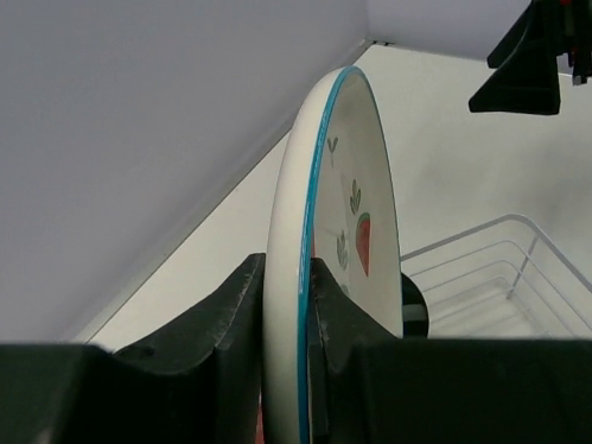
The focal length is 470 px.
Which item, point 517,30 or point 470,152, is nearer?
point 517,30

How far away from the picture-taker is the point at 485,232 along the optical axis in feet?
2.038

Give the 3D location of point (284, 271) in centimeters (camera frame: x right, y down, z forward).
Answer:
(-0.3, 1.2, 11.1)

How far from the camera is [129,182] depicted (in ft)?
2.108

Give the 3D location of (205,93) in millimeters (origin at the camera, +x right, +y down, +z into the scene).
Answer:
(-137, -196, 702)

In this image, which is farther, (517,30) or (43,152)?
(43,152)

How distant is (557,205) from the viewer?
62.7 centimetres

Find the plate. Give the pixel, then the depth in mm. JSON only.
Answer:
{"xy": [375, 285], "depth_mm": 257}

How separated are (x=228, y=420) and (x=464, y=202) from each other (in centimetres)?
64.1

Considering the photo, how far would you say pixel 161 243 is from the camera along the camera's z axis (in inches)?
28.51

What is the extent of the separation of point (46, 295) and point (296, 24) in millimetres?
599

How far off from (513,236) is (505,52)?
24.8 centimetres

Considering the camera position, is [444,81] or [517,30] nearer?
[517,30]

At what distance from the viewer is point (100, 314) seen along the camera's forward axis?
656 millimetres

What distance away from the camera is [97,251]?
2.093ft

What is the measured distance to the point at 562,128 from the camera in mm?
725

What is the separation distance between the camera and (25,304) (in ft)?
1.880

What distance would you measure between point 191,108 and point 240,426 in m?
0.651
